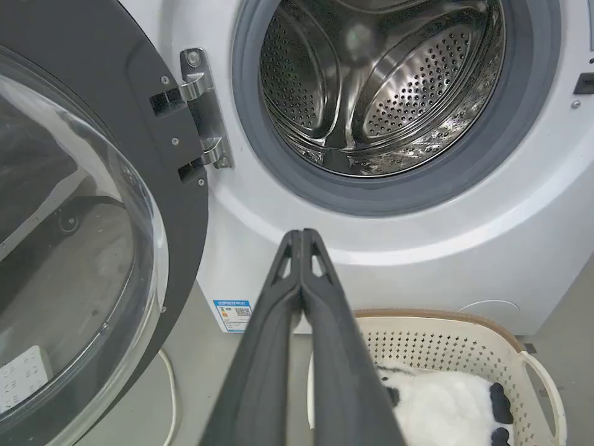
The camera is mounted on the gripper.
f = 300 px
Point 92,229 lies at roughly 27.4 centimetres from the camera.
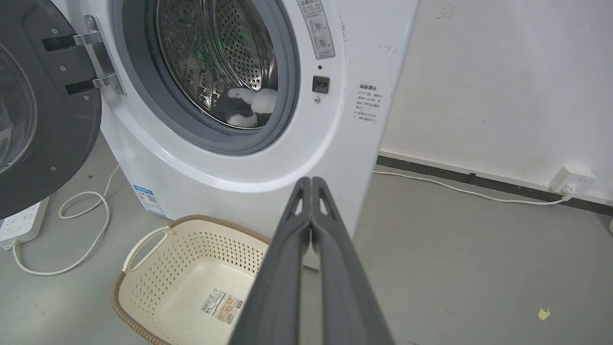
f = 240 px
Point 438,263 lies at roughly 63.8 centimetres from the camera.
